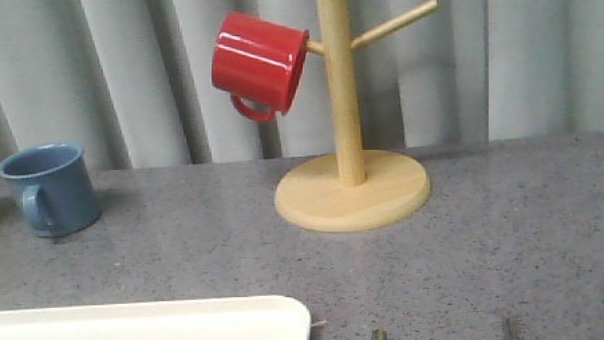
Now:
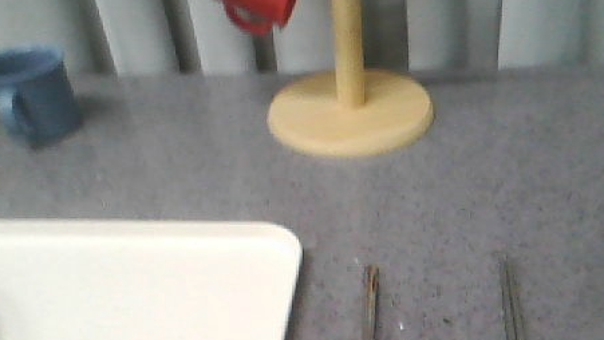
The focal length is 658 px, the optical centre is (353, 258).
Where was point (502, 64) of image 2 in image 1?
[493, 138]
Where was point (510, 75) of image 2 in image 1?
[501, 147]
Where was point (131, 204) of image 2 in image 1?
[149, 286]
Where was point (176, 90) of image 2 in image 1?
[188, 178]
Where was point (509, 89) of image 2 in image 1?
[501, 159]
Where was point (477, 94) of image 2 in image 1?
[471, 165]
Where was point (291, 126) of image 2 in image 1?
[296, 206]
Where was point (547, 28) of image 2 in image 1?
[531, 102]
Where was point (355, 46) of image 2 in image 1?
[353, 128]
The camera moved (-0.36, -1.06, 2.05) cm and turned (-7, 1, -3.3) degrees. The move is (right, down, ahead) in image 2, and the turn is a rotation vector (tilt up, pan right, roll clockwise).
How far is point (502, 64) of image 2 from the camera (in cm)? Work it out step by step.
In image 1: (493, 138)
Lens distortion: small
With the camera's turn undone = (493, 138) rotated by (7, -1, 3.3) degrees = (494, 62)
Disparity in x = 494 − 502 = -8 px, too small to triangulate
Estimated depth ≈ 66.2 cm
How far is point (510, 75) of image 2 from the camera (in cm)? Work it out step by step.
In image 1: (501, 147)
Lens distortion: small
With the camera's turn undone = (501, 147) rotated by (7, -1, 3.3) degrees = (502, 72)
Disparity in x = 502 − 510 = -8 px, too small to triangulate
Estimated depth ≈ 63.6 cm
